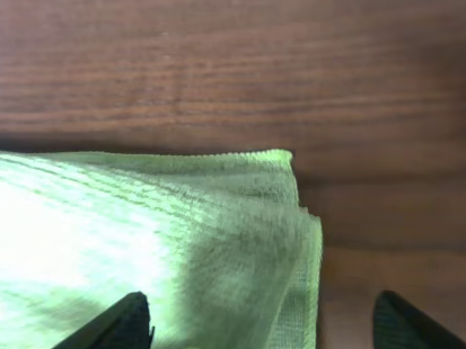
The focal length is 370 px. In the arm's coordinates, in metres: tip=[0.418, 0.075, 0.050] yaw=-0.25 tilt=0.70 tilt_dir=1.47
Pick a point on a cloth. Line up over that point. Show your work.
Cloth: at (42, 233)
Where the gripper would land: (272, 309)
Error right in the picture ~ -0.096 m
Error up in the picture ~ 0.030 m
Picture right, in the arm's axes = (cos(yaw), sin(yaw)) = (cos(-0.25), sin(-0.25)) = (0.969, -0.247)
Picture up, in the arm's axes = (-sin(yaw), cos(yaw)) = (0.247, 0.969)
Move = error right * picture right + error up * picture up = -0.096 * (0.969, -0.247) + 0.030 * (0.247, 0.969) = (-0.086, 0.053) m
New position = tip + move = (0.418, 0.075) + (-0.086, 0.053) = (0.332, 0.128) m
Distance to move = sqrt((-0.086)**2 + 0.053**2) = 0.101 m
Lined up before the move (within 0.02 m)? 0.101 >= 0.02, so no
